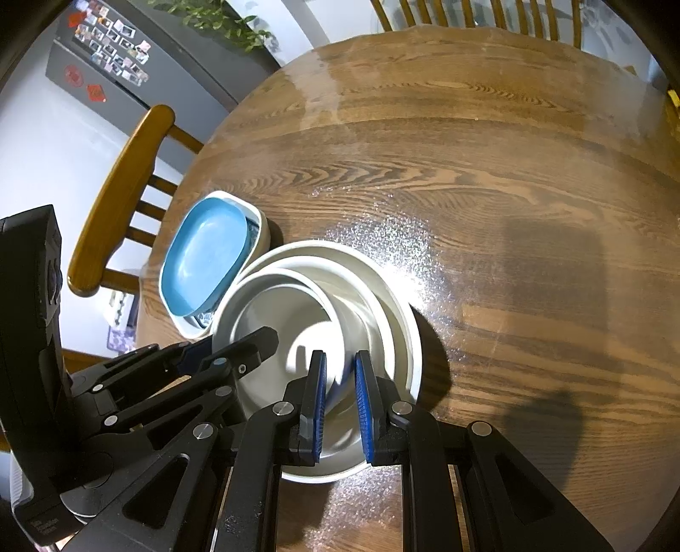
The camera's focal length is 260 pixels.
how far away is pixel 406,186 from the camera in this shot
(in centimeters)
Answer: 20.3 cm
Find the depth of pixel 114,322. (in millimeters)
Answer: 1134 mm
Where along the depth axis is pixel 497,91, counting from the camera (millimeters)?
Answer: 191 mm
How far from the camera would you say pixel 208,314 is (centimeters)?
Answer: 24.1 cm
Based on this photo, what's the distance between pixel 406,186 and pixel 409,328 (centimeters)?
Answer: 13.8 cm
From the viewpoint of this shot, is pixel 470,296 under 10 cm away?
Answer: No
